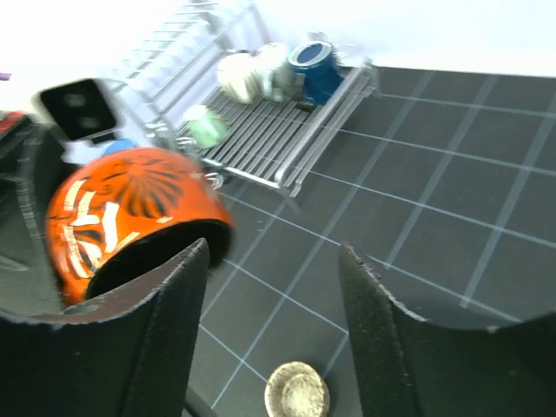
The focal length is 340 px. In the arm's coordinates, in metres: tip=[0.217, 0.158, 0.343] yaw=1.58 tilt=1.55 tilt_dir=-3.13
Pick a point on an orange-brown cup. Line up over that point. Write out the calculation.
Orange-brown cup: pixel (132, 208)
Spot straight below the gripper: (384, 391)
Offset right in the picture ≈ -0.046 m
Offset up in the picture ≈ 0.007 m
Picture right, in the arm's axes = (cos(yaw), sin(yaw)) = (cos(1.58), sin(1.58)) = (-0.009, 1.000)
Picture up, in the arm's axes = (-sin(yaw), cos(yaw)) = (-1.000, -0.009)
Move = offset right · picture right + offset up · picture up = -0.046 · (-0.009, 1.000) + 0.007 · (-1.000, -0.009) = (-0.007, -0.046) m
New position = tip + move = (0.217, 0.158) + (-0.007, -0.046) = (0.210, 0.112) m
Length of the move = √((-0.007)² + (-0.046)²) = 0.047 m
Lined up already (within 0.02 m)? 0.047 ≥ 0.02, so no
